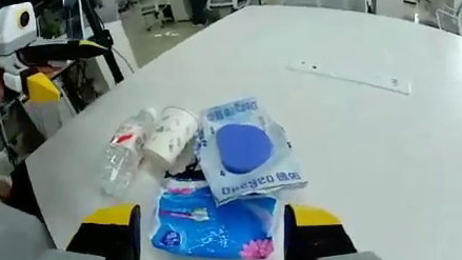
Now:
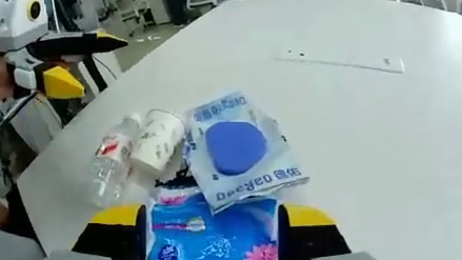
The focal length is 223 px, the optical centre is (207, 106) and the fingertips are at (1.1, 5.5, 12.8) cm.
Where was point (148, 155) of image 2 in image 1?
[161, 147]
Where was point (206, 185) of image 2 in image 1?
[213, 180]
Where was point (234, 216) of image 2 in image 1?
[235, 210]
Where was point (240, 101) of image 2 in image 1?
[251, 106]
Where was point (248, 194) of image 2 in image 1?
[251, 190]
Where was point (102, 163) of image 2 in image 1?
[115, 151]
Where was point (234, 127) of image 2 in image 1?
[243, 130]
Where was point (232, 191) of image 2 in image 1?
[237, 188]
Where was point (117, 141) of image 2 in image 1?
[132, 132]
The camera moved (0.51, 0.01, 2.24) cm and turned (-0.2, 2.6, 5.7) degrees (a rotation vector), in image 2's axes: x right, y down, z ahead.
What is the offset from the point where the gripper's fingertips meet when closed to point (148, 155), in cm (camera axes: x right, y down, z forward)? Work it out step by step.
Same point in image 1: (161, 147)
Lens distortion: small
Corrected for the turn = (161, 147) rotated by (0.2, -2.6, -5.7) degrees = (155, 152)
Parallax in x = 155 - 148 = 7 px, too small to triangulate
Depth by eye ≈ 27.8 cm
Right of the camera ≈ -7.6 cm
Down from the camera ≈ 6.4 cm
From the fingertips = (right, down, depth) - fingertips = (-7.6, 6.4, 27.8) - (1.1, 5.5, 12.8) = (-8.7, 0.9, 15.0) cm
Would the fingertips close on that exact spot? no
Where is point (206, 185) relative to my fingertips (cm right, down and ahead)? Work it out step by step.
Same point in image 1: (213, 180)
Lens distortion: small
Corrected for the turn = (213, 180) rotated by (0.2, -2.6, -5.7) degrees = (210, 179)
Parallax in y = 179 - 185 = -6 px, too small to triangulate
Depth by eye ≈ 22.2 cm
Right of the camera ≈ 0.0 cm
Down from the camera ≈ 8.3 cm
From the fingertips = (right, down, depth) - fingertips = (0.0, 8.3, 22.2) - (1.1, 5.5, 12.8) = (-1.1, 2.8, 9.4) cm
Would the fingertips close on that exact spot? no
